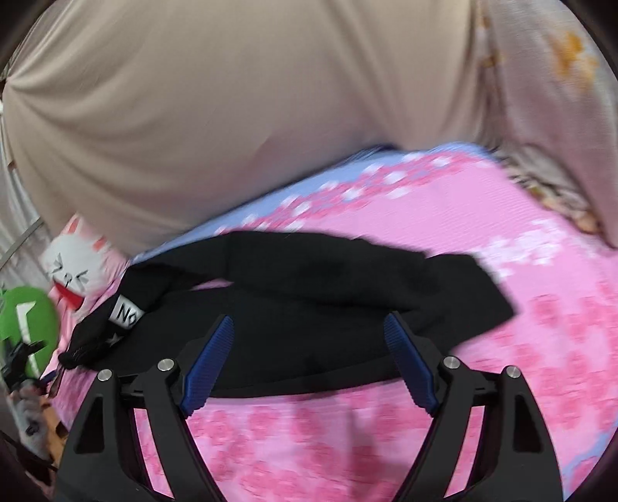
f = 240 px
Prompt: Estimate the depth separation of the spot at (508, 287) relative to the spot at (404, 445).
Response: About 2.1 in

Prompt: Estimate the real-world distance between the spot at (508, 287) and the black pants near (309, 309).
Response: About 8.9 in

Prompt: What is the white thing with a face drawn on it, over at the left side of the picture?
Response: a cushion

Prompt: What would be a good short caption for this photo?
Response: A robot gripper reaches toward a black garment lying on a pink floral bedspread.

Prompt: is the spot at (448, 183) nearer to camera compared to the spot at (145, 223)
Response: Yes

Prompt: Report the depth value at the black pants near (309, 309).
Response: About 10.2 in

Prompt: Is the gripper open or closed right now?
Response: open

